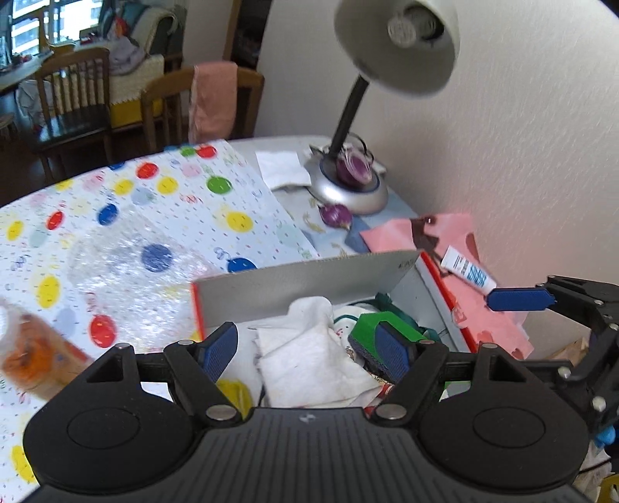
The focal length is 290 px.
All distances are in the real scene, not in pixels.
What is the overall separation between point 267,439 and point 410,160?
2.105 ft

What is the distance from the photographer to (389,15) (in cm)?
21.5

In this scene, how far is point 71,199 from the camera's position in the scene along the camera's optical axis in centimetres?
36.9

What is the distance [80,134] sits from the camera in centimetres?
93.0

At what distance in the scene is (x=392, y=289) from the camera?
402 millimetres

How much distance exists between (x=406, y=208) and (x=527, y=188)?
25.8 cm

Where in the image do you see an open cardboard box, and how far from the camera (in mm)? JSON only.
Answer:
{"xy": [310, 284], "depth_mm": 315}

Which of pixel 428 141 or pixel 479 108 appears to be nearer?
pixel 479 108

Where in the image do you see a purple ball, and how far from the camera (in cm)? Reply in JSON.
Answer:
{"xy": [337, 216], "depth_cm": 46.2}

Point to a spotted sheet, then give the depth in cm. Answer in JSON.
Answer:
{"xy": [154, 217], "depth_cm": 39.4}

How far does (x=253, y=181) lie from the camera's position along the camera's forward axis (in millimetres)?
490

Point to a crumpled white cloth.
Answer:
(310, 356)

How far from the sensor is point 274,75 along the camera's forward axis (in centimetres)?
82.9

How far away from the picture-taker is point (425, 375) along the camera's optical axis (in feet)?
0.240

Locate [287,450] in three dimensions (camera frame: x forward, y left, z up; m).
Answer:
(0.045, 0.004, -0.036)

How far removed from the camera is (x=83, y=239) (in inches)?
13.19

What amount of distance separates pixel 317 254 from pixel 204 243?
165 mm

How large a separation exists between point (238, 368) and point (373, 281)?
19.6cm

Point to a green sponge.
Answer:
[373,321]

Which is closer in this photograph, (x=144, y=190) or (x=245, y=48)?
(x=144, y=190)

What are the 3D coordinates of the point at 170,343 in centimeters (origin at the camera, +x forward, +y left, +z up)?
(29.5, 15.6, -9.9)

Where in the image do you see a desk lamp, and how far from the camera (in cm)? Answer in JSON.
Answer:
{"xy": [348, 190], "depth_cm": 49.9}
